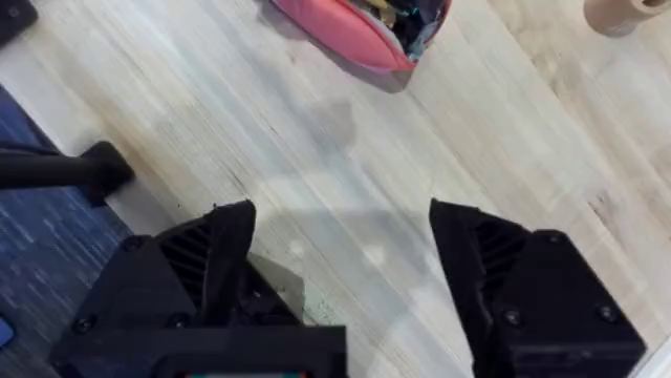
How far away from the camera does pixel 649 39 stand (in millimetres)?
448

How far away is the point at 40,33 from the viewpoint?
374mm

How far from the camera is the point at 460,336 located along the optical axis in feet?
1.41

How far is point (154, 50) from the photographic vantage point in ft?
1.27

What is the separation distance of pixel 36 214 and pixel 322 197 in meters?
1.24

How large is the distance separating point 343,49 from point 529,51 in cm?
22.3

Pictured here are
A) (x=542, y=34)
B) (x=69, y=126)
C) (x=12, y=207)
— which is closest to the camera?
(x=69, y=126)

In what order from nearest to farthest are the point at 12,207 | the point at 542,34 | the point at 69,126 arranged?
1. the point at 69,126
2. the point at 542,34
3. the point at 12,207

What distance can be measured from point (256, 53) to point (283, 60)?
0.094 feet

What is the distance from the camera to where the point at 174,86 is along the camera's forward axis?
0.39 m

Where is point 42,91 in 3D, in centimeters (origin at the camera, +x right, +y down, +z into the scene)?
(-29.2, -9.0, 37.5)

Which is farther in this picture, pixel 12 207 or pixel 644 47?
pixel 12 207

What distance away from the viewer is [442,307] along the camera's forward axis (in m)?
0.43

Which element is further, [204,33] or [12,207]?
[12,207]

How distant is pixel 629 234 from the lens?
0.45 m

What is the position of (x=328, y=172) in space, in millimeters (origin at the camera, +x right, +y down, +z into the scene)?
(-12, -12, 409)

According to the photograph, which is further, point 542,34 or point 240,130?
point 542,34

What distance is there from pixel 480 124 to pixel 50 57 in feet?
1.47

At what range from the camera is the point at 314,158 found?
1.335ft

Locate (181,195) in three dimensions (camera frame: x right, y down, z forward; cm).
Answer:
(-16.2, 1.2, 39.2)

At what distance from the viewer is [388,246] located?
16.46 inches

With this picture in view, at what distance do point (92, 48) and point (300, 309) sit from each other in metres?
0.34

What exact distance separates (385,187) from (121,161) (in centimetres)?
27.0
